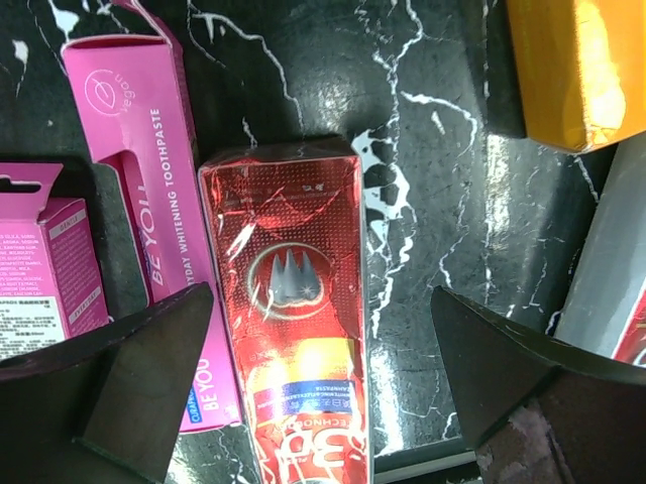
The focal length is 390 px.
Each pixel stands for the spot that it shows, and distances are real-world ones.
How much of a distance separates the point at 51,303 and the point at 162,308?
0.068 m

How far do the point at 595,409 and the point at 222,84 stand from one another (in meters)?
0.157

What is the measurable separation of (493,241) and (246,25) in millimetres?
151

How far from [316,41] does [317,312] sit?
0.108 m

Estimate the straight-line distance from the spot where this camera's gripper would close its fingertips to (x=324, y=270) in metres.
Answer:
0.010

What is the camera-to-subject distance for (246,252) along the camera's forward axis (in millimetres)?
143

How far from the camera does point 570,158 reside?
0.188 m

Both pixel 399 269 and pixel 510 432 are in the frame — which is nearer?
pixel 510 432

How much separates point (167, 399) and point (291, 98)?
4.78 inches

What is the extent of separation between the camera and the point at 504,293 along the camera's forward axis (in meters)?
0.214

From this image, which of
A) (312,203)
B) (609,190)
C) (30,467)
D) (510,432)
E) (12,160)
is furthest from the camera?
(609,190)

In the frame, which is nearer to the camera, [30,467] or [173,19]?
[30,467]

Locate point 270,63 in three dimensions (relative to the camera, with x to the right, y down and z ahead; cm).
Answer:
(-2.2, -7.3, 15.7)

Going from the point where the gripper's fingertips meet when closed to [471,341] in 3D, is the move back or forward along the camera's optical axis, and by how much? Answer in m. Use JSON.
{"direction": "back", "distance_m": 0.039}

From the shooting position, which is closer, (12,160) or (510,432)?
(510,432)

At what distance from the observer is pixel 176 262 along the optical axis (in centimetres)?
15.1

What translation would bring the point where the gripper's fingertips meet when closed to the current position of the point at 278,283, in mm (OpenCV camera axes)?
(-16, -5, 1)

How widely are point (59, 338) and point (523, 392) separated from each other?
0.166 meters

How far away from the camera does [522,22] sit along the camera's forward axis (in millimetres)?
152

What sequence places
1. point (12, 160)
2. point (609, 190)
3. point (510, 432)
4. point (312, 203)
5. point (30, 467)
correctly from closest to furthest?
point (30, 467), point (510, 432), point (312, 203), point (12, 160), point (609, 190)

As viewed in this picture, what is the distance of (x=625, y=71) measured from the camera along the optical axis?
0.134 metres

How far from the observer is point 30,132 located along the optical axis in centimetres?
15.7

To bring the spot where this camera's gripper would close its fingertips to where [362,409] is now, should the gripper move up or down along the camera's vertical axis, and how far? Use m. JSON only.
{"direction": "down", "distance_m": 0.056}

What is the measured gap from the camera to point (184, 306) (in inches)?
4.94

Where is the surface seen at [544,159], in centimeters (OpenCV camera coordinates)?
(10.5, -4.1, 18.6)

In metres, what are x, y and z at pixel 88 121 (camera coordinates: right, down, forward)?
(-0.077, -0.040, 0.127)

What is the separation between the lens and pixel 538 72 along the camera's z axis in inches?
6.05
